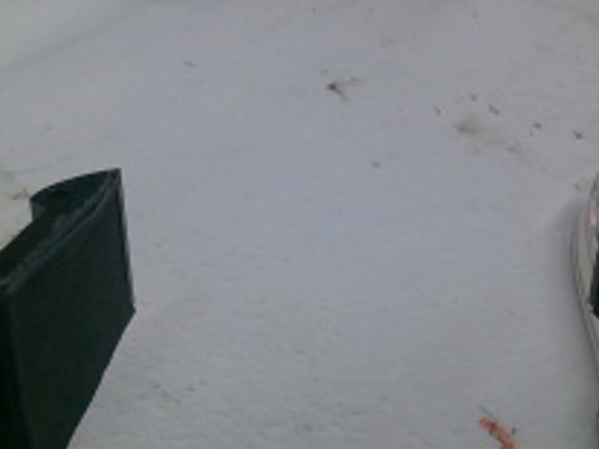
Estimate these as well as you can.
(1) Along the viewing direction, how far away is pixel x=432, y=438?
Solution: I'd say 5.7 in.
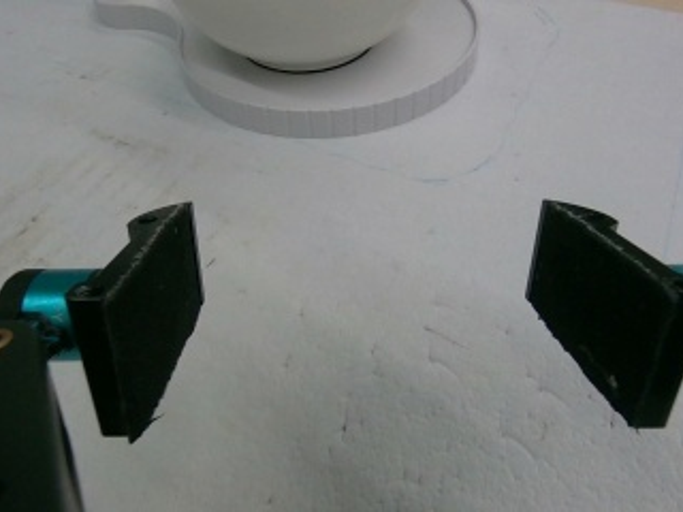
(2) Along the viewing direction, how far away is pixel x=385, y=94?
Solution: I'd say 8.6 in.
